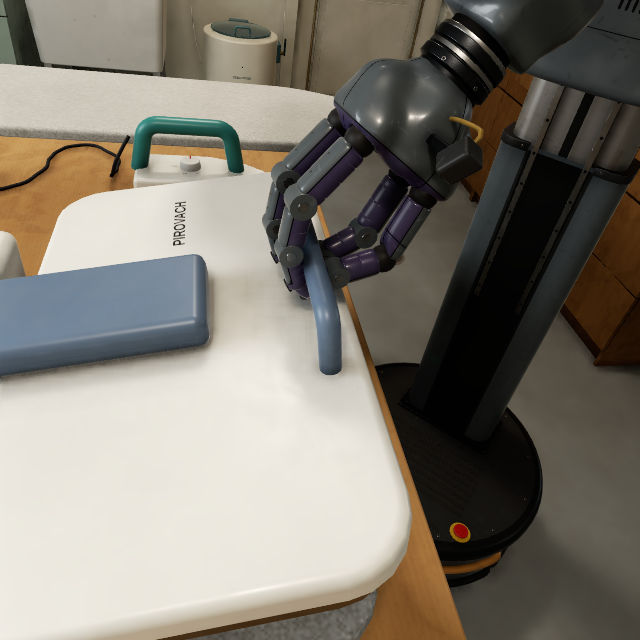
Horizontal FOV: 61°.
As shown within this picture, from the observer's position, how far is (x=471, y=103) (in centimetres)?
38.6

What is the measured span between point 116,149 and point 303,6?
2410 mm

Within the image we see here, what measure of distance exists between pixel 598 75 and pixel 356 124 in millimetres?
503

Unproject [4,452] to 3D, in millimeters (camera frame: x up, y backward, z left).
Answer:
(-91, -369, 217)

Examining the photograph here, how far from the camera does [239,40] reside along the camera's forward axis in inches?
100.37

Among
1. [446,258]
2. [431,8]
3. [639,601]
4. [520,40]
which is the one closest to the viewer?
[520,40]

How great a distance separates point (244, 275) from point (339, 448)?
0.211 metres

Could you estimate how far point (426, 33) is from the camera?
10.482 feet

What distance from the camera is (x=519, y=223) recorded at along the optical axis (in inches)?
41.35

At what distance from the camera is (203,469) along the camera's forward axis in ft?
1.156

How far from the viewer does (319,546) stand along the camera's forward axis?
1.021 feet

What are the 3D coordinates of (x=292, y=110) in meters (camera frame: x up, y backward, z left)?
(0.525, -1.348, 0.069)

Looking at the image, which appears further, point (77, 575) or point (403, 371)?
point (403, 371)

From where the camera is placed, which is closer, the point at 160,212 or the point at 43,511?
the point at 43,511

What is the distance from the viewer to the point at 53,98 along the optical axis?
3.958ft

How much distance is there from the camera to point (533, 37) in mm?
361

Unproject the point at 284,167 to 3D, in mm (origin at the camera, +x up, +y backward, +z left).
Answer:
(119, -418, 28)

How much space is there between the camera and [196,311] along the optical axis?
425 mm

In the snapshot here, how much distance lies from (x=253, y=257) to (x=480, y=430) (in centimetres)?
102.8

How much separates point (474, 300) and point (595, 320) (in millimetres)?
1157

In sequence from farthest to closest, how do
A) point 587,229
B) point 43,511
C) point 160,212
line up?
point 587,229 > point 160,212 > point 43,511

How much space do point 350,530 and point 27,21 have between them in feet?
10.056

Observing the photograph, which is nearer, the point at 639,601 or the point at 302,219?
the point at 302,219
